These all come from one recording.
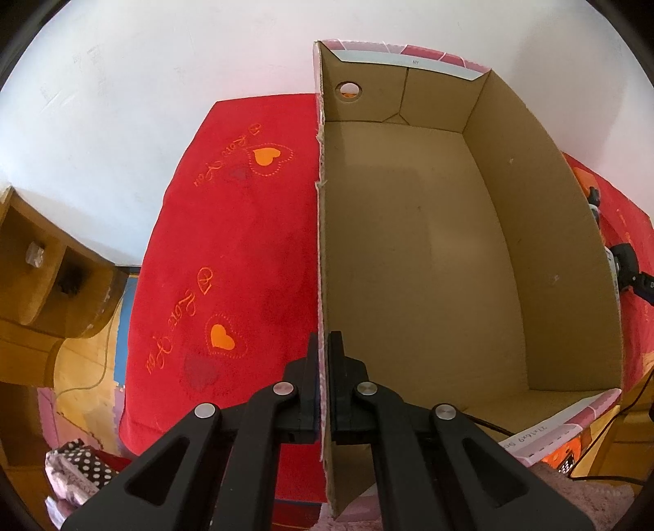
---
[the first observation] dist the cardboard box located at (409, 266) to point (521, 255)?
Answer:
I get 9.9 cm.
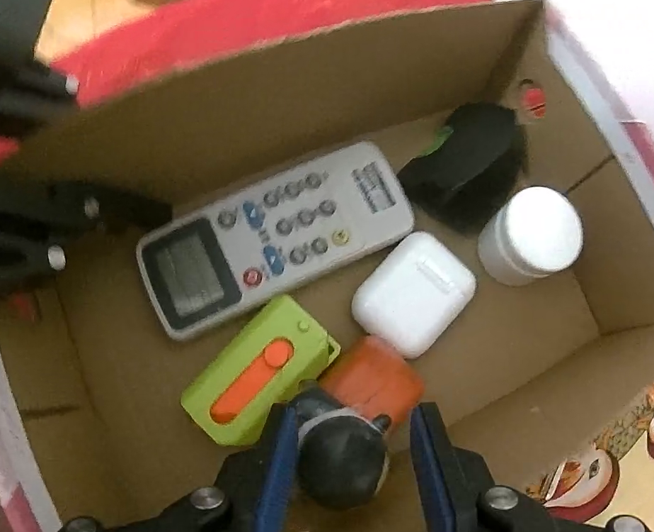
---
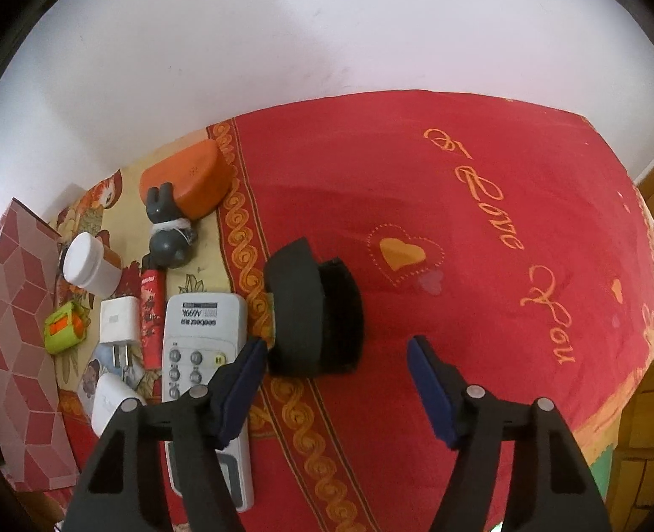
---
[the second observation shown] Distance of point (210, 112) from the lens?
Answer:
I'd say 17.0 cm.
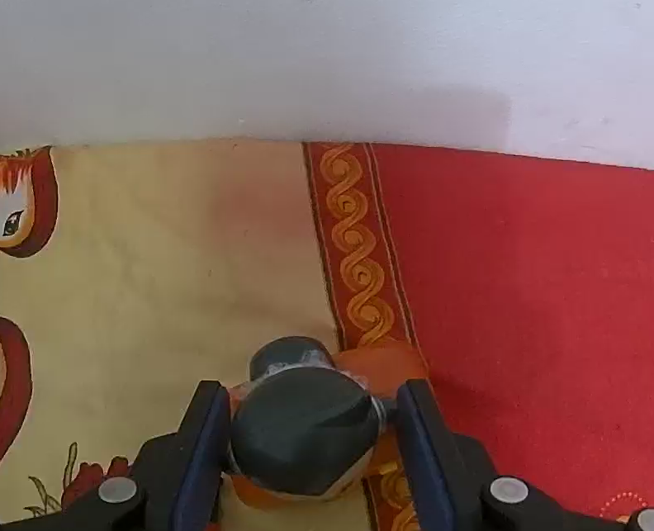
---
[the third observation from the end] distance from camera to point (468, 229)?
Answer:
About 22.8 cm.
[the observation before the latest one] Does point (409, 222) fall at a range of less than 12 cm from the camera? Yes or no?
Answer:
no
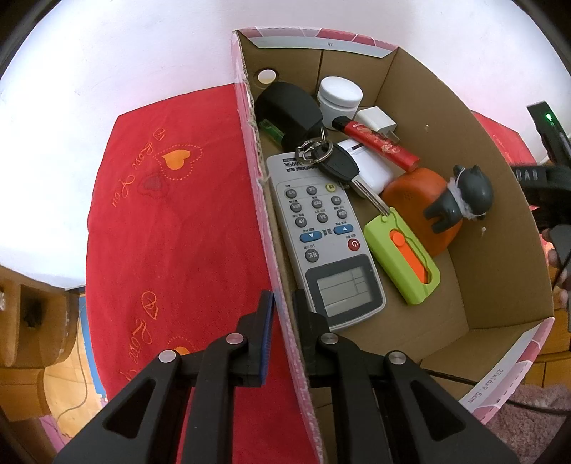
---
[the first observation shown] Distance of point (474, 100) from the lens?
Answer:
That's 17.2 cm.
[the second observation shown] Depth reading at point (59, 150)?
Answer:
Around 14.5 cm.
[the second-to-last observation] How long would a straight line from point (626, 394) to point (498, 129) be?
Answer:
Roughly 13.4 cm in a straight line.
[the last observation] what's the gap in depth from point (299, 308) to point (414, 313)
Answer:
Roughly 6.6 cm.
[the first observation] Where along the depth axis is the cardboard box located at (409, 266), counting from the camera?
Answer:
About 17.1 cm.
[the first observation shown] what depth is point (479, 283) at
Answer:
About 16.4 cm.
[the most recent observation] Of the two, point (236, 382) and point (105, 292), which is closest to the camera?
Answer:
Closer: point (236, 382)
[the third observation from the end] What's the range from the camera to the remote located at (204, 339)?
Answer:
13.5 cm.
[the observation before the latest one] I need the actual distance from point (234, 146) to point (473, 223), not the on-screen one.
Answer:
The distance is about 11.2 cm.
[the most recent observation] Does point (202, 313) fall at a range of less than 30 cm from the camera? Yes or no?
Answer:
yes
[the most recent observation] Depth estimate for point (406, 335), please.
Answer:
15.2 cm, roughly.
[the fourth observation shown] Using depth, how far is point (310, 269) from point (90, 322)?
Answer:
Close to 8.8 cm.
